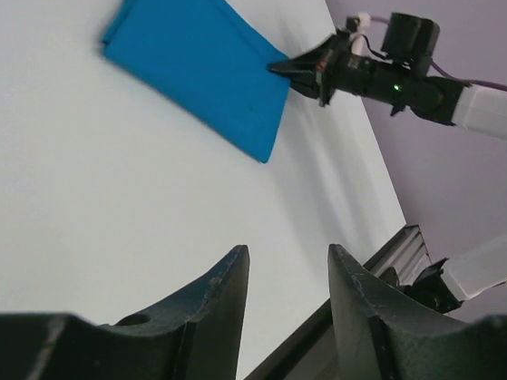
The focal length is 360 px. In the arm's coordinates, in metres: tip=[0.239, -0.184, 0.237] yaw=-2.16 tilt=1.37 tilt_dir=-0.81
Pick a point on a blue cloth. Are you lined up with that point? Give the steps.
Blue cloth: at (181, 40)
Going straight down, the gripper lands at: (89, 303)
Gap right in the image ≈ 0.039 m
Gap up in the image ≈ 0.320 m
Image right, in the arm's axes = (cos(yaw), sin(yaw)) = (cos(-2.16), sin(-2.16)) = (-0.556, -0.831)
Image up, in the arm's axes = (-sin(yaw), cos(yaw)) = (0.831, -0.556)
Move = gap right · image right + gap up · image up = 0.039 · (-0.556, -0.831) + 0.320 · (0.831, -0.556) = (0.244, -0.210) m
Goal = tip + move = (0.239, -0.184) + (0.244, -0.210) = (0.483, -0.394) m
Length of the move = √(0.244² + (-0.210)²) = 0.322 m
Lined up (within 0.02 m)? 0.322 ≥ 0.02, so no
